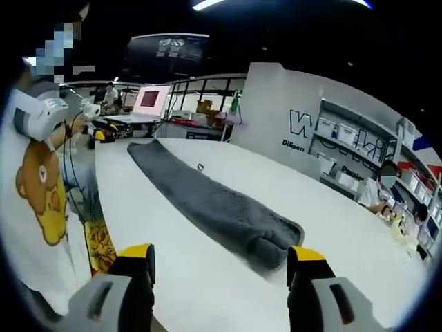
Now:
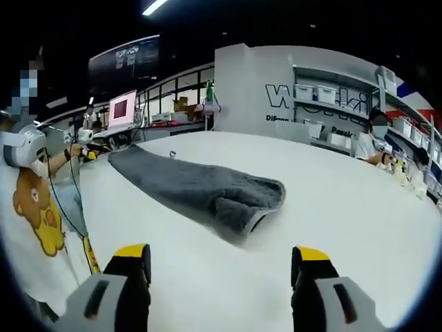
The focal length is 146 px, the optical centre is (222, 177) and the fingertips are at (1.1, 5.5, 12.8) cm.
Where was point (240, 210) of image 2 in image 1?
[276, 252]
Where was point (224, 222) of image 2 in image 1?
[260, 259]
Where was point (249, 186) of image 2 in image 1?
[276, 225]
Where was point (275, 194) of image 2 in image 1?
[295, 236]
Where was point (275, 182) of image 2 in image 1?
[297, 225]
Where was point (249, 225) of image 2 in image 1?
[280, 265]
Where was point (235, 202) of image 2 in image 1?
[271, 244]
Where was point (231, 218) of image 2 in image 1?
[267, 257]
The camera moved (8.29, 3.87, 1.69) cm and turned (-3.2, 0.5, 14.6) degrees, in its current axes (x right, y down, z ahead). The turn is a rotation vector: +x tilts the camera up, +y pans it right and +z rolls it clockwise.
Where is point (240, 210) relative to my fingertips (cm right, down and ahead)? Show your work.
In image 1: (276, 252)
Lens distortion: too large to triangulate
Depth: about 18.0 cm
Right of the camera = (x - centre x) * depth / focal length = (240 - 222) * 18.0 / 146 = 2.2 cm
Down from the camera = (y - centre y) * depth / focal length = (210 - 177) * 18.0 / 146 = 4.1 cm
Offset = (right, down, depth) - fingertips = (2.2, 4.1, 18.0) - (1.1, 5.5, 12.8) = (1.1, -1.4, 5.2) cm
Between the fingers? no
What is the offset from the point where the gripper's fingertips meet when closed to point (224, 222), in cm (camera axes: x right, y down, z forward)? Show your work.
In image 1: (260, 259)
Lens distortion: too large to triangulate
Depth: about 18.4 cm
Right of the camera: about 0.3 cm
Down from the camera: about 5.9 cm
Offset = (right, down, depth) - fingertips = (0.3, 5.9, 18.4) - (1.1, 5.5, 12.8) = (-0.8, 0.4, 5.6) cm
Between the fingers? no
